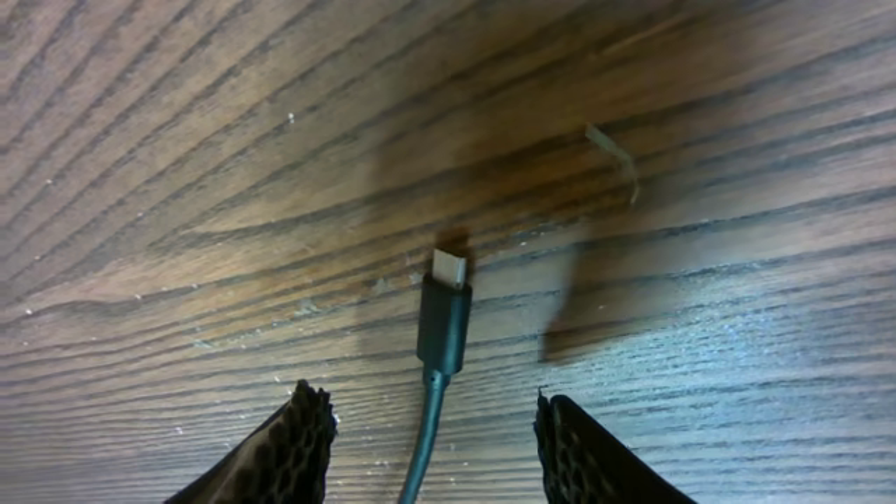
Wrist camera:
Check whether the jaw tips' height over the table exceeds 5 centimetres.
no
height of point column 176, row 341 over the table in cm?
about 0.0 centimetres
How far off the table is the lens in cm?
about 8.7 centimetres
